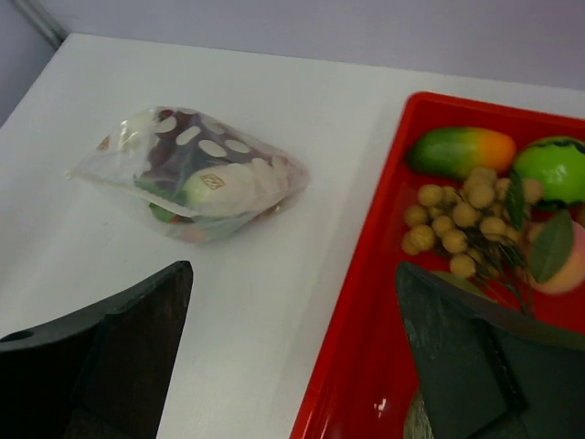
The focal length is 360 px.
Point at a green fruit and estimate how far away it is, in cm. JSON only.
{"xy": [553, 168], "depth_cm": 36.4}
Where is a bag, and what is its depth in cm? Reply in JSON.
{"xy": [196, 175], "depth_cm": 37.0}
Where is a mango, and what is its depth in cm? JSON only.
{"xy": [457, 151], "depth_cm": 41.1}
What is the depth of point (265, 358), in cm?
41.3
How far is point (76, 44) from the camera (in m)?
0.70
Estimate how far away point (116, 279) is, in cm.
48.4
